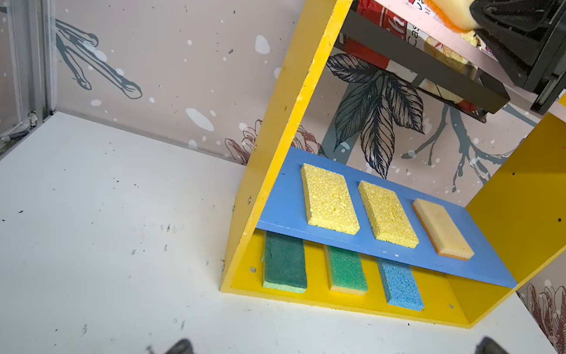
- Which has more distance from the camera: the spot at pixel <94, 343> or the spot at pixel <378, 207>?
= spot at pixel <378, 207>
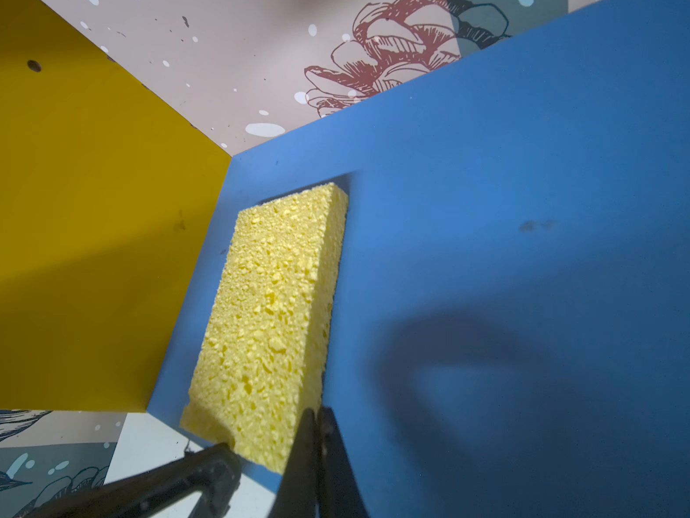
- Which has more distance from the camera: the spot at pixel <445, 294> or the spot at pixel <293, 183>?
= spot at pixel <293, 183>
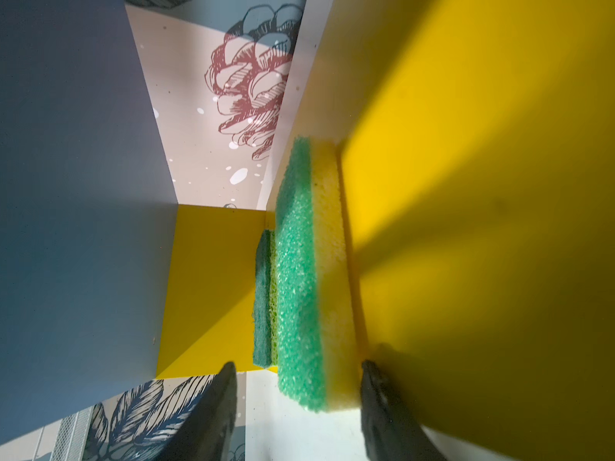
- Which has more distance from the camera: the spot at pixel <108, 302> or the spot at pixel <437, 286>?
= spot at pixel <108, 302>
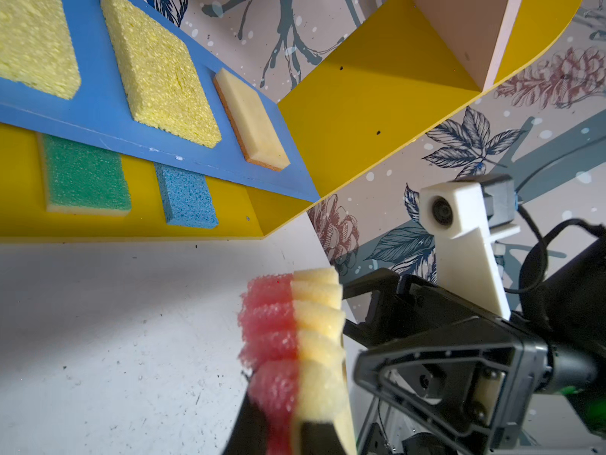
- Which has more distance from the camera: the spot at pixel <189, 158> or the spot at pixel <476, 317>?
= spot at pixel <189, 158>
